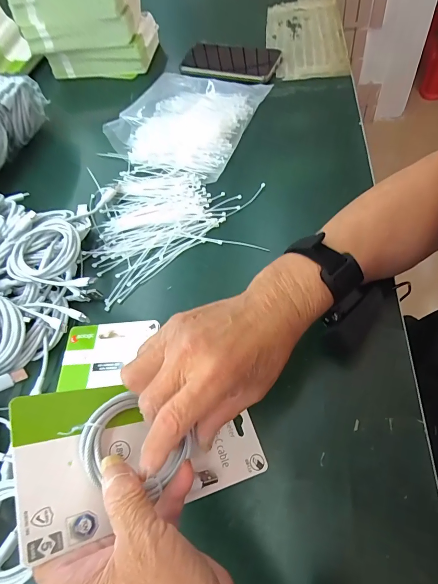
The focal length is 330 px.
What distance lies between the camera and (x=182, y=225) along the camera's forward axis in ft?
1.39

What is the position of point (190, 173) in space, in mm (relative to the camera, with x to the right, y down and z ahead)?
(-34, -154, 464)

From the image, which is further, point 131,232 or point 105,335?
point 131,232

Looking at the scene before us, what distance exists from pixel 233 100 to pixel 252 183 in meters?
0.15

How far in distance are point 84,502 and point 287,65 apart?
0.63 meters

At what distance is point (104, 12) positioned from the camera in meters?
0.54

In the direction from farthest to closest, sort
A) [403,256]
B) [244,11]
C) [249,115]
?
[244,11]
[249,115]
[403,256]

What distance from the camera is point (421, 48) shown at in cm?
134.0

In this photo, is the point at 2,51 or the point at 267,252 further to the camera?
the point at 2,51

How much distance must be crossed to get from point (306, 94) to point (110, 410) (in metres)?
0.51

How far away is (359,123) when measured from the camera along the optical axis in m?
0.47

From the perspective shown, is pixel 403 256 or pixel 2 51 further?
pixel 2 51

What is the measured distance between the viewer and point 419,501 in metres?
0.23

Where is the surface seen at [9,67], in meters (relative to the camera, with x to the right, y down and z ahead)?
(-0.336, -0.362, 0.626)

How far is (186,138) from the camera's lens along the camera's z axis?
1.604ft

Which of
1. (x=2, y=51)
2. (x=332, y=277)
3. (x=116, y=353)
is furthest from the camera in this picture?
(x=2, y=51)

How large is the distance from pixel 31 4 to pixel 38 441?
2.001ft

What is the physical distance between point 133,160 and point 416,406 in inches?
18.35

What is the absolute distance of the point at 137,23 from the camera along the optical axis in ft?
1.93

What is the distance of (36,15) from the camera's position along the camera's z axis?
0.55 m

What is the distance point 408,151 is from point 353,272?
175.9 centimetres

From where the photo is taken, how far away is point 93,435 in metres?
0.22

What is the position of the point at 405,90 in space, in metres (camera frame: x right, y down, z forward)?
(0.830, -0.876, 1.465)
